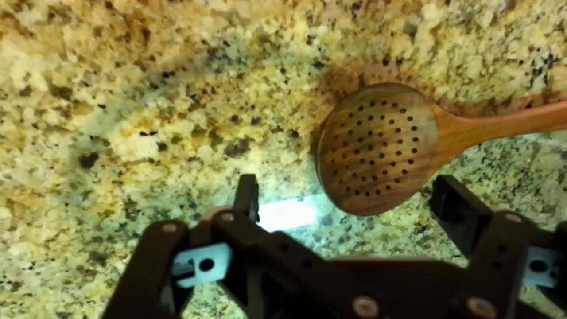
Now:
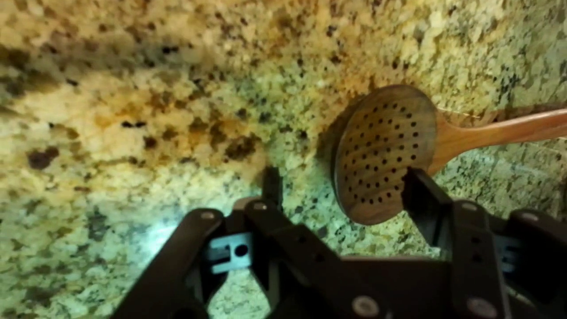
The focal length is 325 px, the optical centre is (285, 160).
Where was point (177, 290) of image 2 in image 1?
on the gripper
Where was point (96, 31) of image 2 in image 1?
[113, 67]
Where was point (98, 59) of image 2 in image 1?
[117, 87]
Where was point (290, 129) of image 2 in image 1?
[281, 130]
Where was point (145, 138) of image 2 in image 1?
[158, 143]
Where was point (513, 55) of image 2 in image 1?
[545, 33]
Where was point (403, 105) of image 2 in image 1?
[394, 101]
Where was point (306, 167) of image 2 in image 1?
[301, 162]
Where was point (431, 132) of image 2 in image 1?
[431, 126]
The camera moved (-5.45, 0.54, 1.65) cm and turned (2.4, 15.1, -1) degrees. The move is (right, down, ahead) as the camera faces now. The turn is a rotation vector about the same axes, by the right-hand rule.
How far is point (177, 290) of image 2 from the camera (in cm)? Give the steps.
Same point in image 1: it moves with the camera, so can't triangulate
Estimated depth ~ 7.9 cm
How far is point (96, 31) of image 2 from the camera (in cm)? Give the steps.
Same point in image 1: (113, 67)
Lens distortion: small
Corrected for the turn = (113, 67) rotated by (-2.4, -15.1, 1) degrees = (-12, 60)
Disparity in x = -12 - 96 = -108 px
Pixels from centre = -12 - 285 = -297 px
Depth = (focal length * move right - pixels from centre * move ahead) / disparity = (325 * (-5.45) - (-297) * 1.65) / (-108) = (-1771.25 - (-490.05)) / (-108) = -1281.2 / (-108) = 11.9 cm
